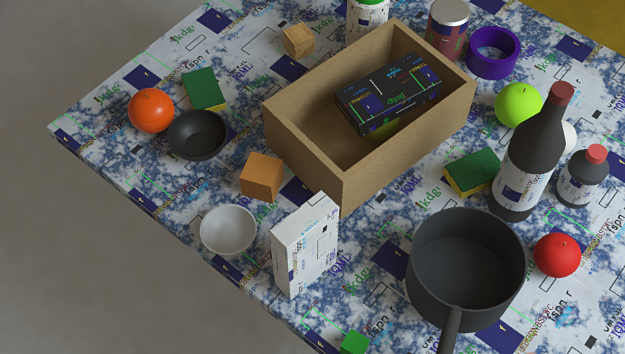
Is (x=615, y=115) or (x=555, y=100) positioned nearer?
(x=555, y=100)

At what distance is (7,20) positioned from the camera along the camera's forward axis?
8.062 feet

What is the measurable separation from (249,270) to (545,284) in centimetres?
46.7

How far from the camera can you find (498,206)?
1.152 m

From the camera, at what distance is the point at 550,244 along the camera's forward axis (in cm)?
108.2

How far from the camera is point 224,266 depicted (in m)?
1.131

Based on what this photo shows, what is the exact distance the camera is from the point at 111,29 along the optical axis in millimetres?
2434

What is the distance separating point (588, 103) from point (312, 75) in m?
0.525

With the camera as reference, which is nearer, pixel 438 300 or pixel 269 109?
pixel 438 300

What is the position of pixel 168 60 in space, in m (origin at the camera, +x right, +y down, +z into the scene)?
(-0.278, -0.225, 1.364)

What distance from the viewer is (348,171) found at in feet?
3.558

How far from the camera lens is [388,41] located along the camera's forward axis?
127.9 cm

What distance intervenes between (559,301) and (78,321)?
1.281 m

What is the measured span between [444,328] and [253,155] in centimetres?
42.3

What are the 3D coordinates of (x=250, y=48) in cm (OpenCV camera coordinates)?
(-12.0, -25.1, 138.0)

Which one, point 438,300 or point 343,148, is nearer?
point 438,300

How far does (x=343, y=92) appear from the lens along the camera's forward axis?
1.177 m
